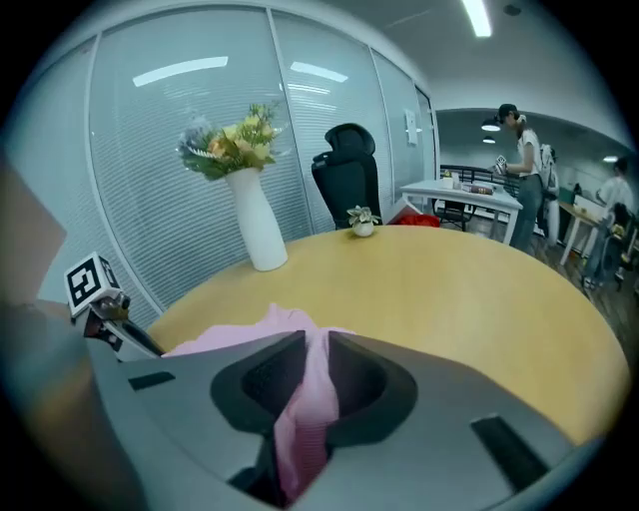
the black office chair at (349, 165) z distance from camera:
0.539 m
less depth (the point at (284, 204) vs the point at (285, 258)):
The point at (285, 258)
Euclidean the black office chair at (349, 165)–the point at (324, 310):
0.567 m
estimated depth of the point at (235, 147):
0.213 m
